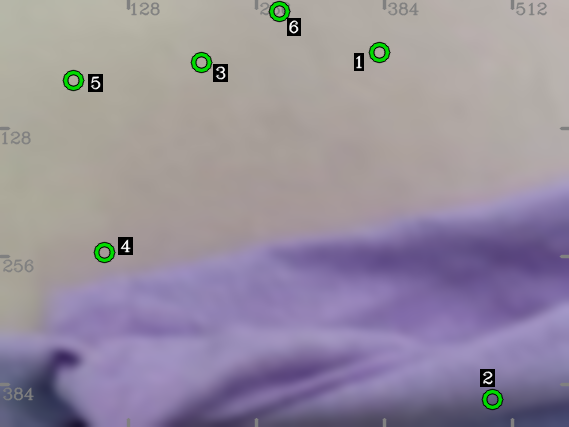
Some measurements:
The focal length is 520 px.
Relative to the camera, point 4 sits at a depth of 13 cm.
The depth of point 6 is 15 cm.
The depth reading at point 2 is 13 cm.
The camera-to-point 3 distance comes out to 15 cm.
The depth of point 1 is 16 cm.
